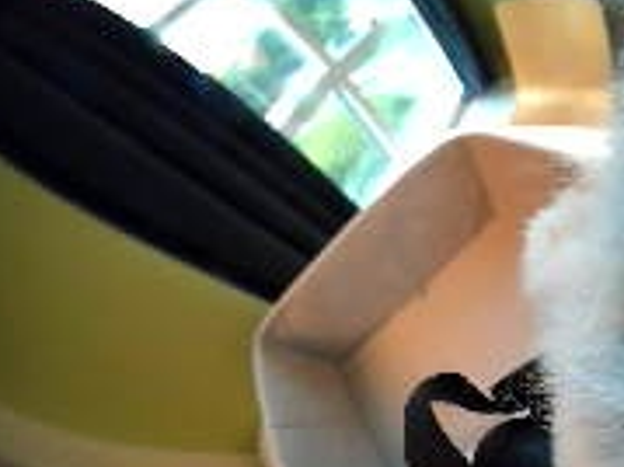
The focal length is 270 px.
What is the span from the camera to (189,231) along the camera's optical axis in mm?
540

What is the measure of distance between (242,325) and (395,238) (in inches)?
13.37

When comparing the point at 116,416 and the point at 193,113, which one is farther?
the point at 193,113

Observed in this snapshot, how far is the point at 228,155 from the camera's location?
0.59 meters

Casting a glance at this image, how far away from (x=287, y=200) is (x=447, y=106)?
992mm

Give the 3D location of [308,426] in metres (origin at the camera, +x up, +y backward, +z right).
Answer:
(-0.204, -0.242, -0.008)

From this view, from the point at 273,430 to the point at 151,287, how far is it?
313mm

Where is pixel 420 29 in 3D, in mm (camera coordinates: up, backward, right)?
(906, -963, 433)

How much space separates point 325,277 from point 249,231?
0.32m

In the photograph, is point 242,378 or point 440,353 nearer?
point 440,353

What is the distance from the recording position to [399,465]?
0.747ft

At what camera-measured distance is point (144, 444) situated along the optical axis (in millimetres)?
358

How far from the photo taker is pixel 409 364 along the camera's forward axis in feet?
0.98

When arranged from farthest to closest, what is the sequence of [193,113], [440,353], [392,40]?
1. [392,40]
2. [193,113]
3. [440,353]

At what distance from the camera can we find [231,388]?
0.47m

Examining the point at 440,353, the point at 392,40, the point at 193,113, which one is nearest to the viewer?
the point at 440,353

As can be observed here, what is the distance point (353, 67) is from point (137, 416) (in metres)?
1.15

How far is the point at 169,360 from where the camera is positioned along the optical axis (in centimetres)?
41.0

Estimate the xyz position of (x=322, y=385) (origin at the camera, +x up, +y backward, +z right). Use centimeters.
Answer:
(-19.6, -31.6, 1.1)

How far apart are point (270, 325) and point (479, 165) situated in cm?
31.3

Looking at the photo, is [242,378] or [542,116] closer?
[242,378]

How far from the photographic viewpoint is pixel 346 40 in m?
0.86

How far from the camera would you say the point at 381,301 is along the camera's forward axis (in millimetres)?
339
